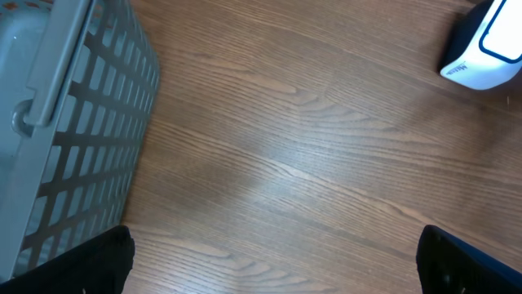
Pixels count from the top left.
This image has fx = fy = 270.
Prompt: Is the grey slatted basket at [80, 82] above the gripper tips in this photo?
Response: Yes.

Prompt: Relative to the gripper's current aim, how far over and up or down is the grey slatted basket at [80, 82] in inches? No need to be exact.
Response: 5 inches to the left / 1 inch up.

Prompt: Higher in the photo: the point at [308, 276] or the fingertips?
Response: In the photo, the fingertips appear higher than the point at [308, 276].

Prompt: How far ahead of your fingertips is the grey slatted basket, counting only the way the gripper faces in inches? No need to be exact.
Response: Roughly 5 inches.

